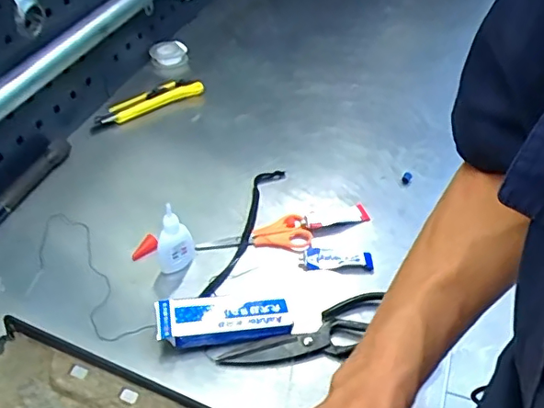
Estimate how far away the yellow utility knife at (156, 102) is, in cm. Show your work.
Edge pixels: (95, 122), (202, 82)
Actual size across the view ≈ 17.2 cm
Size in pixels = √((202 − 95)² + (122 − 82)²) = 114 px
Focal length ≈ 550 px
Distance = focal length × actual size ÷ size in pixels = 550 × 17.2 ÷ 114 = 83.0 cm
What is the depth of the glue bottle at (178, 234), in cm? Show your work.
Edge pixels: (170, 204), (161, 271)
Actual size across the view ≈ 7.0 cm
Size in pixels = √((170 − 161)² + (271 − 204)²) = 68 px
Distance = focal length × actual size ÷ size in pixels = 550 × 7.0 ÷ 68 = 56.6 cm
